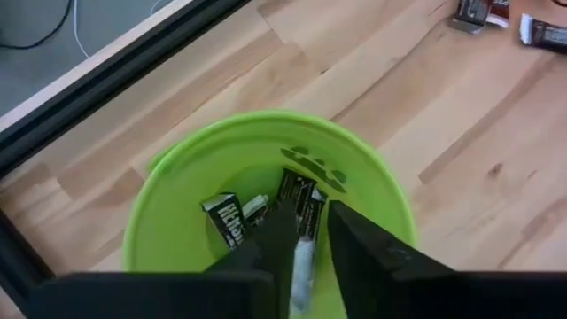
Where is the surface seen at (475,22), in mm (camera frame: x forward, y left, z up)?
(282, -188, 139)

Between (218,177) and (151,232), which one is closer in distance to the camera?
(151,232)

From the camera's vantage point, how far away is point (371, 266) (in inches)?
2.48

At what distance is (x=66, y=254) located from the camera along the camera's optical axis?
0.796 ft

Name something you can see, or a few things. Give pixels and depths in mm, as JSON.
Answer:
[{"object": "lime green bucket", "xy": [177, 213], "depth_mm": 182}]

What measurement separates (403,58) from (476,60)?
0.254ft

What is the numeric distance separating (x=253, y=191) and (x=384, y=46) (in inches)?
7.48

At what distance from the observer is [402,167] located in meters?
0.274

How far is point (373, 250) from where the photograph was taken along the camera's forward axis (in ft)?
0.219

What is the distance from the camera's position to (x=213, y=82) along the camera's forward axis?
10.41 inches

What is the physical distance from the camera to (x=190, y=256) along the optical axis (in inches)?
7.88

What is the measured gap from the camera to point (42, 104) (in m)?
0.239

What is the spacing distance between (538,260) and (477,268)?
65mm

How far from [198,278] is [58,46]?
55.94 inches

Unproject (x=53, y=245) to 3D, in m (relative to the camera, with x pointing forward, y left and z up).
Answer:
(0.242, 0.199, -0.071)

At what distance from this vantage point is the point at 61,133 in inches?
9.81

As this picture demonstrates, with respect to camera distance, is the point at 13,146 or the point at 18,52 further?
the point at 18,52

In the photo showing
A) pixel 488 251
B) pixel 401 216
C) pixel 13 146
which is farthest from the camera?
pixel 488 251
